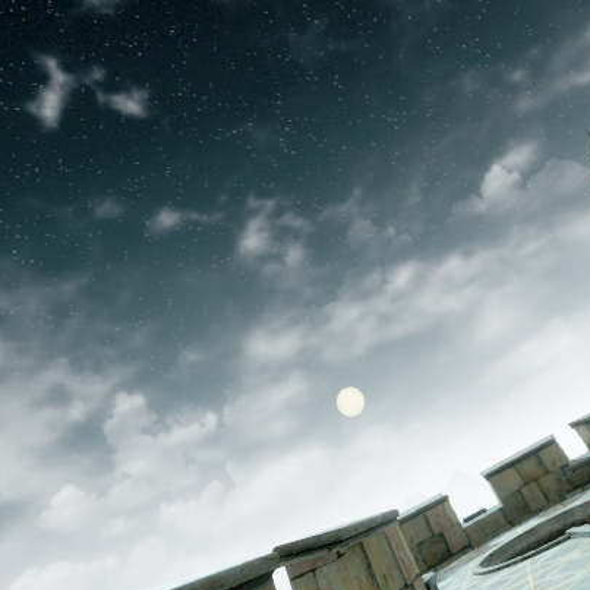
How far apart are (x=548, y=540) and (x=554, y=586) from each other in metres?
5.87

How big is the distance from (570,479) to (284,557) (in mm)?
11699

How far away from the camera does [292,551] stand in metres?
4.45

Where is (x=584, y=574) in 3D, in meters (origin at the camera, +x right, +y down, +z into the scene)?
(3.36, 3.15, 5.53)

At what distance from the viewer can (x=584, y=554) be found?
21.0ft

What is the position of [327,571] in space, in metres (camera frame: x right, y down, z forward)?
(0.31, 2.36, 4.36)

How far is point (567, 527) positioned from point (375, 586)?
838 centimetres

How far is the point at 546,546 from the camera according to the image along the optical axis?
7.93 m

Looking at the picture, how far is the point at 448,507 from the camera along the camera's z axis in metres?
13.7

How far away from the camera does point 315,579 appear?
4378 mm

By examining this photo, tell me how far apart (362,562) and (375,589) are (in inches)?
9.3

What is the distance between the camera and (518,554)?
1059cm

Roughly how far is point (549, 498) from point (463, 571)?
435 centimetres

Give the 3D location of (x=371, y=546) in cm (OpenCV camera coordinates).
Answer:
(80, 248, 498)

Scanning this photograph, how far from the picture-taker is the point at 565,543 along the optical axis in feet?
25.1

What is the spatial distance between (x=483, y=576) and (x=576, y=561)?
291cm

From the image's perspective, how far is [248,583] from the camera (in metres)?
2.88

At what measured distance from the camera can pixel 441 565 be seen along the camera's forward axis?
42.3 ft
